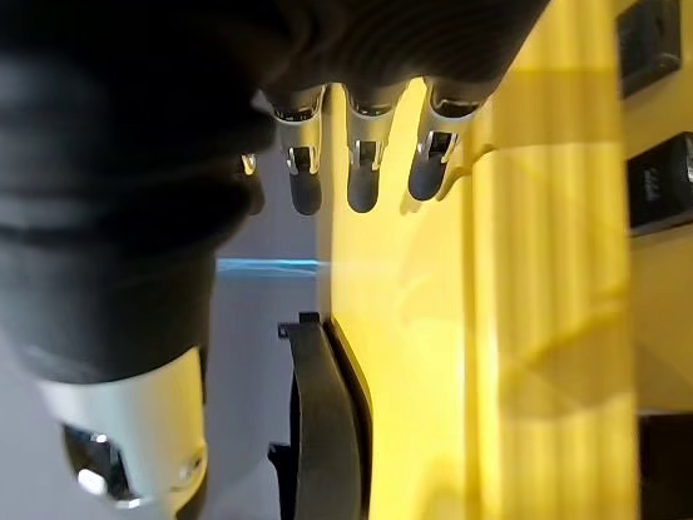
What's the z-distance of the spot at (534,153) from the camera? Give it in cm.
Around 12.7 cm.
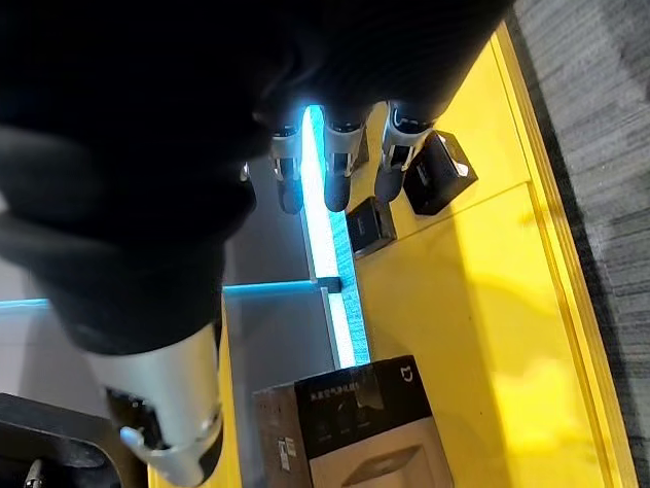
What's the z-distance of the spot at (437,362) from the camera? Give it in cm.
Around 51.3 cm.
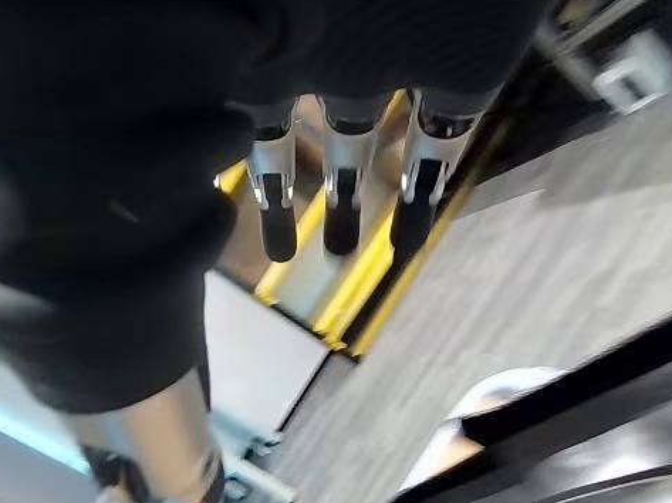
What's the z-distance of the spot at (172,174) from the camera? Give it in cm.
Around 6.3 cm.
